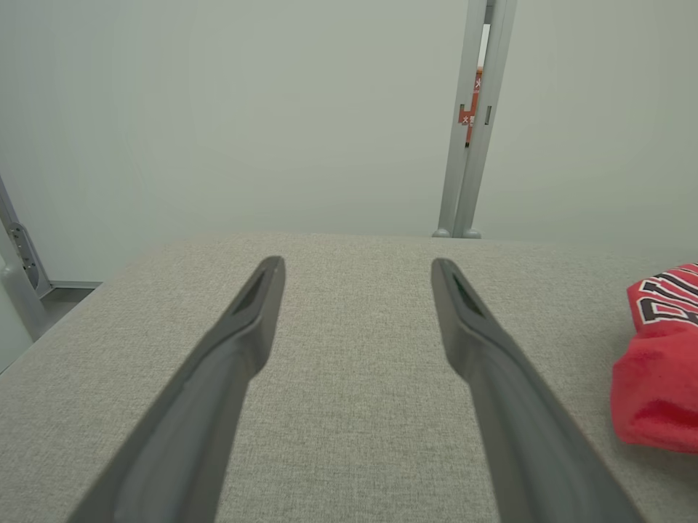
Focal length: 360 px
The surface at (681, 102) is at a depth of 64.3 centimeters.
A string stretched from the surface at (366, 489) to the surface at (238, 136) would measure 66.0 centimeters.
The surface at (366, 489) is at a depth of 19.6 centimeters.
